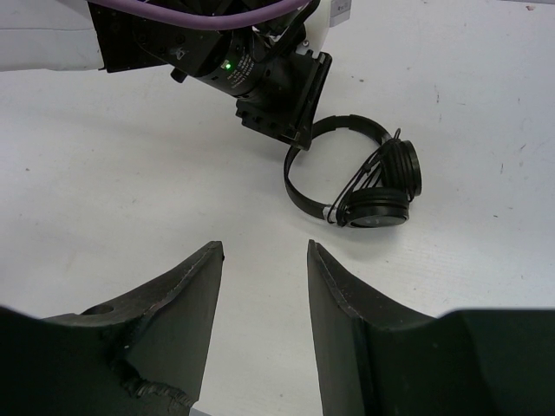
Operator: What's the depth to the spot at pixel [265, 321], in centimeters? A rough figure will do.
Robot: The camera is 38 cm from the spot at pixel [265, 321].
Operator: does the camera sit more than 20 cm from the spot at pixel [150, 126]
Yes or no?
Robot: Yes.
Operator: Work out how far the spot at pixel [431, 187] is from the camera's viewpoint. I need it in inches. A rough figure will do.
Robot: The spot at pixel [431, 187] sits about 17 in away.
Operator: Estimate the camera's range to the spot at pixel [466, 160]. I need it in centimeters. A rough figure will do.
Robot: I'd say 43 cm.
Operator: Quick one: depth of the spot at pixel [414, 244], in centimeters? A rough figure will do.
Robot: Roughly 40 cm.
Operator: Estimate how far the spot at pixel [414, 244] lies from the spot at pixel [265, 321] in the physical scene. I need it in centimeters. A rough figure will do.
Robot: Around 19 cm.
